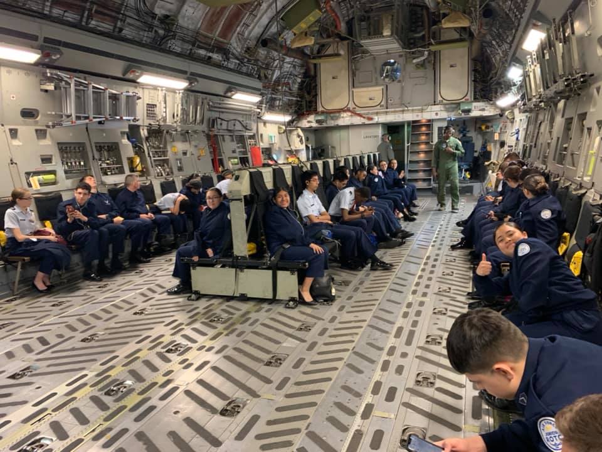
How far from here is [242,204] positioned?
501cm

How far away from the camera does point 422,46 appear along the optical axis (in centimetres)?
1376

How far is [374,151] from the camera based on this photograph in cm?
1460

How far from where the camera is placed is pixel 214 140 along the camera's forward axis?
11133mm

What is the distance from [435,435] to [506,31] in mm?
8756

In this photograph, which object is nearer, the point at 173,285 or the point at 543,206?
the point at 543,206

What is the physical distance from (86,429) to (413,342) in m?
2.75

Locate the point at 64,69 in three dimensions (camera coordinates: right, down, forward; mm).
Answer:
(-3976, -2617, 7070)

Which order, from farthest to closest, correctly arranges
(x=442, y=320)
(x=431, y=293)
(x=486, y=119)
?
(x=486, y=119) > (x=431, y=293) > (x=442, y=320)

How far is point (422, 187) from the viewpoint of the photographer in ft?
48.4

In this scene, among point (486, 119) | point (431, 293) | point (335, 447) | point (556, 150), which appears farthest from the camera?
point (486, 119)

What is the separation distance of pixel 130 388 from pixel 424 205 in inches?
405

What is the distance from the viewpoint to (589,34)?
198 inches

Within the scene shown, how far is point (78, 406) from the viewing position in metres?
3.14

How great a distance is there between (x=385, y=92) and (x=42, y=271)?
12.2 meters

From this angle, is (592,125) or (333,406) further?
(592,125)

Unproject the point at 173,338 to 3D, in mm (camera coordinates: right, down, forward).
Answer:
(-1286, 1134, 4242)

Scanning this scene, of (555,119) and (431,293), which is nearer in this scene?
(431,293)

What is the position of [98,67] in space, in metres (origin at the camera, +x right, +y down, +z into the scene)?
(-3.60, -2.81, 7.47)

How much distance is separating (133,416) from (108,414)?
0.63 ft

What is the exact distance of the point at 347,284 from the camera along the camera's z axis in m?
5.73

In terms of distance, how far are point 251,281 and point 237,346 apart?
1.24 m

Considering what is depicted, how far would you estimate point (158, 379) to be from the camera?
3.47 meters
